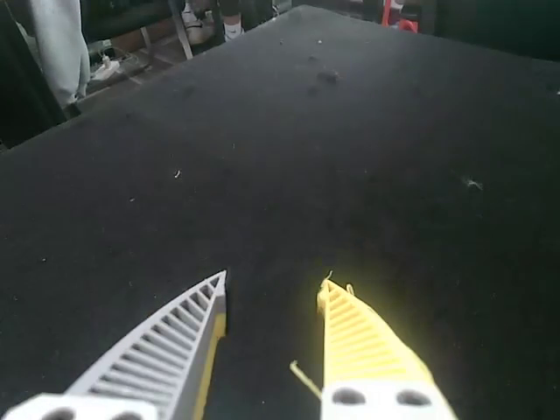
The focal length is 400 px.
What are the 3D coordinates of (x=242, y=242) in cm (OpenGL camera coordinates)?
(-1.7, -2.5, -25.9)

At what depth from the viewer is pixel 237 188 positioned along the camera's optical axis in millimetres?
296

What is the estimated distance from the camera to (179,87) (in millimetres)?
415

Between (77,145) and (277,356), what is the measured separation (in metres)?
0.275

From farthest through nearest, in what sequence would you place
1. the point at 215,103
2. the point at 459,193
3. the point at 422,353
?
the point at 215,103
the point at 459,193
the point at 422,353

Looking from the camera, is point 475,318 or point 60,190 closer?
point 475,318

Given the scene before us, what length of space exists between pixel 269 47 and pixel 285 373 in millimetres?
363

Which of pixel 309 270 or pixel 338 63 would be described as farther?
pixel 338 63

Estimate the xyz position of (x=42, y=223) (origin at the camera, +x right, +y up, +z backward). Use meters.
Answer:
(-0.172, -0.014, -0.302)

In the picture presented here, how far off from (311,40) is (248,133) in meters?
0.173

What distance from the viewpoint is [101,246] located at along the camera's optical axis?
0.907 feet

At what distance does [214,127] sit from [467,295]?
24.2cm

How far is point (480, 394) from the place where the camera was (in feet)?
0.598

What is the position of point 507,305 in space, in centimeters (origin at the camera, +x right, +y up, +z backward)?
(12.4, -5.3, -20.9)

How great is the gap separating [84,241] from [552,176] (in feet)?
1.058

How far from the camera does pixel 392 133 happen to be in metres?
0.316

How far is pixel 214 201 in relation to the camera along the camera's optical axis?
291mm

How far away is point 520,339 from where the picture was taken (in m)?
0.196

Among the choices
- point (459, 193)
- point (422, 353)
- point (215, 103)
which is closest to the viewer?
point (422, 353)

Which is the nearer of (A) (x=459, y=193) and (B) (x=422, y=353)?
(B) (x=422, y=353)

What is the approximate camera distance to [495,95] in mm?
329

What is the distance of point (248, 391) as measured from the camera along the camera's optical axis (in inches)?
7.72

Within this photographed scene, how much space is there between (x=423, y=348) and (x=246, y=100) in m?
0.269
